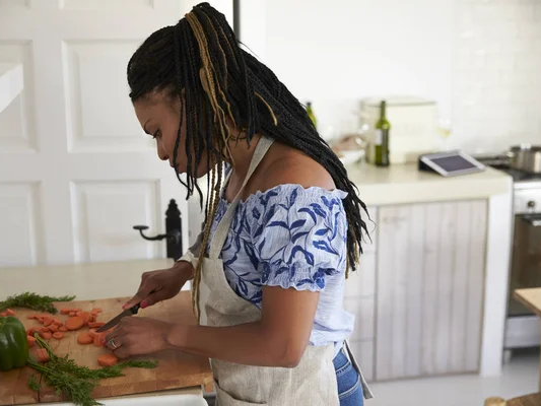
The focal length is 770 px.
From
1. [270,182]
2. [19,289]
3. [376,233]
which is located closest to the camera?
[270,182]

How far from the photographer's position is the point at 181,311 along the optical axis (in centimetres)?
194

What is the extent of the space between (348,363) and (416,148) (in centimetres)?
249

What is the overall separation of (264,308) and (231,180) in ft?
1.29

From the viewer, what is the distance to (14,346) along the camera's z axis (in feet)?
5.24

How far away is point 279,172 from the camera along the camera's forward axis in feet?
4.90

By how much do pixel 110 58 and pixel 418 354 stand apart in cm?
213

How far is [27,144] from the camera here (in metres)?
2.78

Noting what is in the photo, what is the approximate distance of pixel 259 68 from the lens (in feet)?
5.26

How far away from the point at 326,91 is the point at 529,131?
46.8 inches

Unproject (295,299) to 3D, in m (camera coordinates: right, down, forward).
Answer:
(0.05, 0.18, 1.41)

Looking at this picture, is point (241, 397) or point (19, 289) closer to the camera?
point (241, 397)

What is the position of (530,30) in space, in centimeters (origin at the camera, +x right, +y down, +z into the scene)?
(142, -94, 423)

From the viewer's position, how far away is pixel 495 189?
3675 mm

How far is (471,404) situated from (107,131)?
6.99 ft

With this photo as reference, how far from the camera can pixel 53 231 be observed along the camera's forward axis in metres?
2.85

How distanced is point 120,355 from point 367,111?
8.87ft

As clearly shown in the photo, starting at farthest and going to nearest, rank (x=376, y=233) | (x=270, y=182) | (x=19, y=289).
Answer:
(x=376, y=233) → (x=19, y=289) → (x=270, y=182)

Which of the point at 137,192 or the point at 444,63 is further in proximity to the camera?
the point at 444,63

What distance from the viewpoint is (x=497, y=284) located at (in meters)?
3.80

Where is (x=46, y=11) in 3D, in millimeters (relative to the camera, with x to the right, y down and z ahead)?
(-778, -663, 2669)

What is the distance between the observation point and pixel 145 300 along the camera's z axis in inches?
74.4
